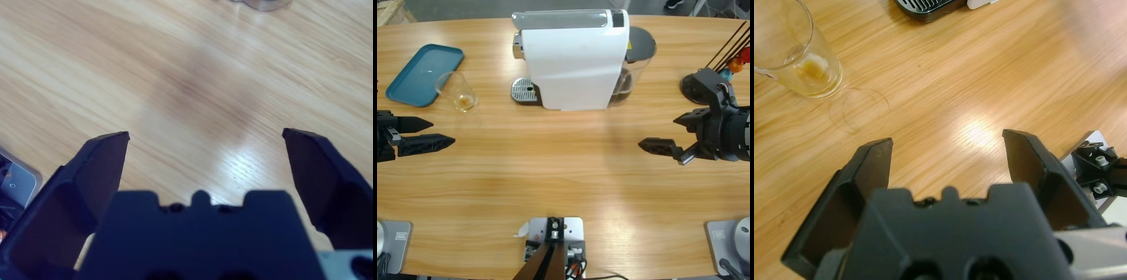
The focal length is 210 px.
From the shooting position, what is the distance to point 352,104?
206 millimetres

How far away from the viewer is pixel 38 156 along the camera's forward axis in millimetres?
254

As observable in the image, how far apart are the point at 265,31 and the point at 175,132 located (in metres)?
0.143

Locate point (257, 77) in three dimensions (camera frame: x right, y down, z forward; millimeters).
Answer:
(76, -66, 218)

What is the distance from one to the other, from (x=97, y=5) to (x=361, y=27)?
283 mm

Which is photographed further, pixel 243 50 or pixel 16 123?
pixel 16 123

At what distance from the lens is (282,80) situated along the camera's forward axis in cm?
21.4

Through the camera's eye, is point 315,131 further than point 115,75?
No

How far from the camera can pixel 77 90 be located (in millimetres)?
243

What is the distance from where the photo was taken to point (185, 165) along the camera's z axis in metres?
0.233

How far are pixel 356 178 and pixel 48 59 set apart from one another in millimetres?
299

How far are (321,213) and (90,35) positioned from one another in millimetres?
268

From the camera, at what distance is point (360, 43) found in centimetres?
20.2

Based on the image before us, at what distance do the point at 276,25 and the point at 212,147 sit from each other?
0.476ft

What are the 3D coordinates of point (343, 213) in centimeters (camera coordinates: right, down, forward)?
(5.7, 2.7, 7.1)

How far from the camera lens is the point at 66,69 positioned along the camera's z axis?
0.798 feet

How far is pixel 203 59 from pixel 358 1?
0.172 meters

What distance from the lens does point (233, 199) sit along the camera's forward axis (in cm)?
22.9

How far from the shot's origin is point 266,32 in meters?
0.214

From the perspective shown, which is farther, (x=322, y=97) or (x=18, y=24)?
(x=18, y=24)

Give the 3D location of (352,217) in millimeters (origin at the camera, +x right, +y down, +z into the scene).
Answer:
(58, 27, 68)
